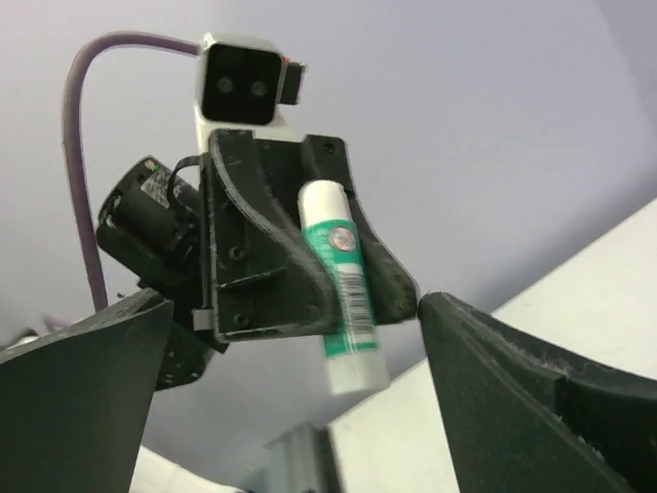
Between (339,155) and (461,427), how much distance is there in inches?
5.82

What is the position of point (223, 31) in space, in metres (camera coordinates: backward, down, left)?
(-0.597, -0.294, 0.144)

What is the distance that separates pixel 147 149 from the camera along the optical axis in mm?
621

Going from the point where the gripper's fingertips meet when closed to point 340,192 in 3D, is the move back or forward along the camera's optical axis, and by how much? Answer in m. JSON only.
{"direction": "forward", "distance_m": 0.026}

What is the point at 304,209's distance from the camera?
17.0cm

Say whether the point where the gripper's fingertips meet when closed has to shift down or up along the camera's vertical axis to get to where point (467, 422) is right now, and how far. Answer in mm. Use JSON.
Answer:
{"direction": "down", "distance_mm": 25}

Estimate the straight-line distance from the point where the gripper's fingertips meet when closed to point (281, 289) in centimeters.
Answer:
1.7

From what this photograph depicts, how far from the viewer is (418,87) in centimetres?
66.7

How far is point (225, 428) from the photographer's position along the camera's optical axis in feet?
2.56

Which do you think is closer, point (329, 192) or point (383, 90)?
point (329, 192)

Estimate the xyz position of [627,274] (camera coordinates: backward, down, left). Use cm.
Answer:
(-63.5, 3.9, -41.2)

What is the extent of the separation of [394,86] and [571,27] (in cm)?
28.0

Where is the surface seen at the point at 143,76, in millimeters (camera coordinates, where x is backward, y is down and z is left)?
(-592, -233, 254)

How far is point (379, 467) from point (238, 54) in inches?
22.05

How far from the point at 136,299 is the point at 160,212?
0.16m

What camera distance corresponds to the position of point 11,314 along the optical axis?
0.66 meters

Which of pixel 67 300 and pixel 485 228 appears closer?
pixel 67 300

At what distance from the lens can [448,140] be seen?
0.70m

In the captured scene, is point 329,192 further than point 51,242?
No

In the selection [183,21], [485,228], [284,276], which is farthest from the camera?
[485,228]

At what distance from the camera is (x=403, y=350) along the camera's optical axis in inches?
31.15

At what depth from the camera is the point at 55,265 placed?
644 millimetres

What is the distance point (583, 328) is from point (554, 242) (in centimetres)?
21.7

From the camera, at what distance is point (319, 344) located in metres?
0.76

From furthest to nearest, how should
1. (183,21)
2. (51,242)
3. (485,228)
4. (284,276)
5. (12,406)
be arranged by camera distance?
(485,228)
(51,242)
(183,21)
(284,276)
(12,406)

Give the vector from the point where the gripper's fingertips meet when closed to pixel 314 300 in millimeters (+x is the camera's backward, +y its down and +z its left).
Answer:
(4, -1, -8)

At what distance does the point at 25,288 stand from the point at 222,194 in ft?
1.99
